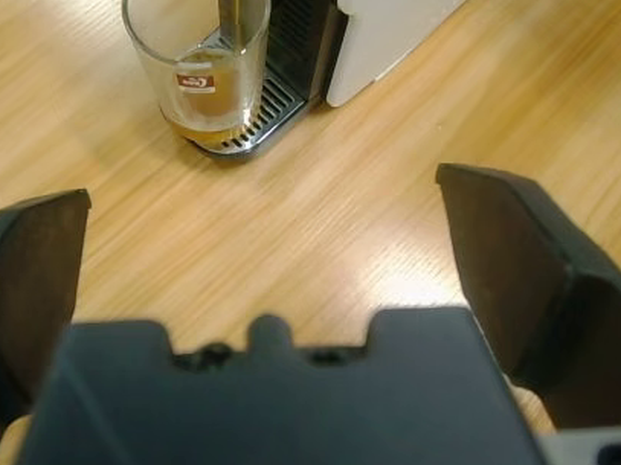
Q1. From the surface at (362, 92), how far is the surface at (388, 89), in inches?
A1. roughly 0.8 inches

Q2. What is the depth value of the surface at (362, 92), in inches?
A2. 13.2 inches.

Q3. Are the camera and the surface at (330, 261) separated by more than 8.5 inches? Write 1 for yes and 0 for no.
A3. 1

